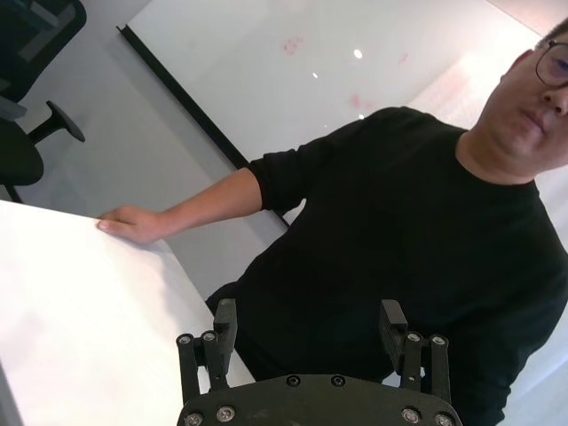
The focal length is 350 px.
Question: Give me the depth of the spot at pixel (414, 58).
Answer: About 1442mm

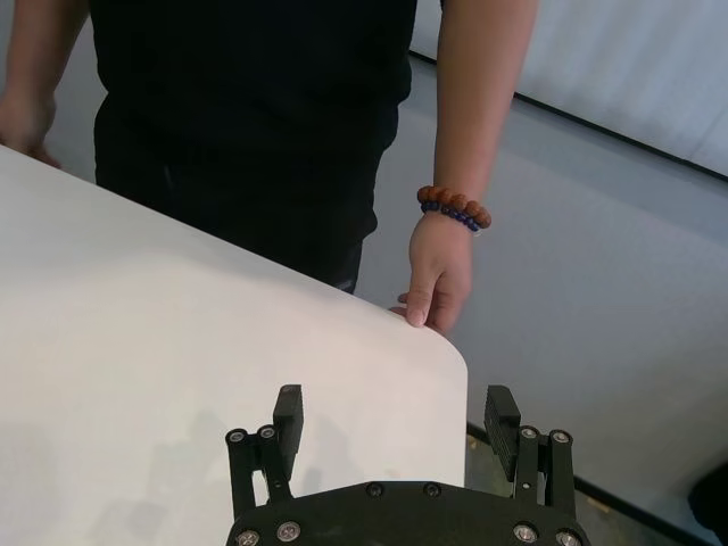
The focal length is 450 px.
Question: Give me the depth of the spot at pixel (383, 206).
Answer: About 1272mm

